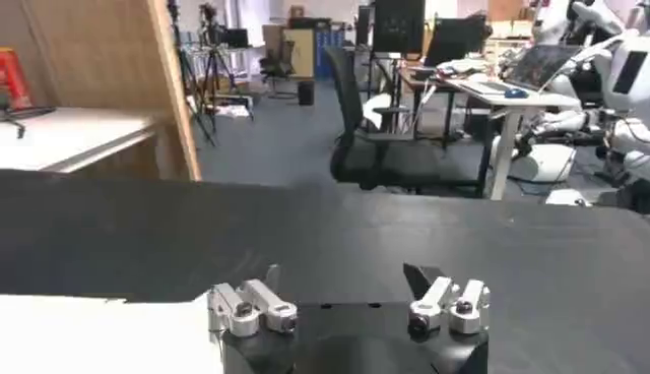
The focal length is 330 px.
Q: What's farther from the viewpoint: the T-shirt at pixel [102, 336] or the spot at [566, 229]?
A: the spot at [566, 229]
Q: How far from the camera would you say the spot at [249, 242] is in centimetres?
A: 44.9 cm
Q: What distance separates the T-shirt at pixel [102, 336] from the spot at [513, 358] in centimetres?
A: 36.5 cm
Q: Is the spot at [510, 344] more than 50 cm from where the picture was taken? (yes/no)
A: no
Q: I'm trying to tell which is farther from the camera, the spot at [101, 293] or the spot at [167, 66].
A: the spot at [167, 66]
Q: Depth check: which is nearer the camera, the spot at [513, 358] or the spot at [414, 28]?
A: the spot at [513, 358]
Q: How far is it from the spot at [566, 229] over to the spot at [101, 293] in centimetres?
A: 60.2 cm
Q: Calculate the distance from the spot at [510, 344] to the spot at [249, 242]. Use centimetres.
A: 31.8 cm
